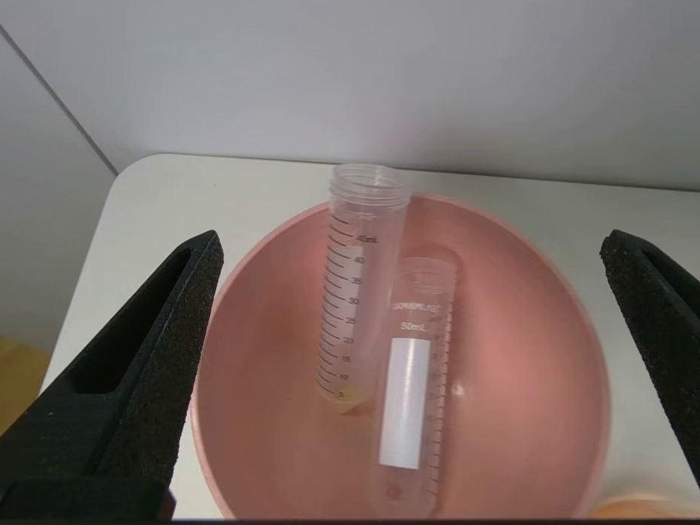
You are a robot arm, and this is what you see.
Prompt: What's the distance from my viewpoint to the pink bowl at 536,355 (centimeters)? A rough figure will do.
Response: approximately 20 cm

Prompt: Judging from the image, how far is the surface at 372,304 from the pink bowl at 536,355 (centimeters)? A rough figure will do.
Response: approximately 7 cm

Prompt: Can you tell me which is farther away, the surface at 372,304 or the surface at 194,323?
Response: the surface at 372,304

Prompt: What's the range from the camera to the surface at 53,447 (centimeters)? A rough figure will do.
Response: approximately 7 cm

Prompt: Between the surface at 647,95 and the surface at 53,447, how far is it (centimeters)? A rough figure will do.
Response: approximately 27 cm

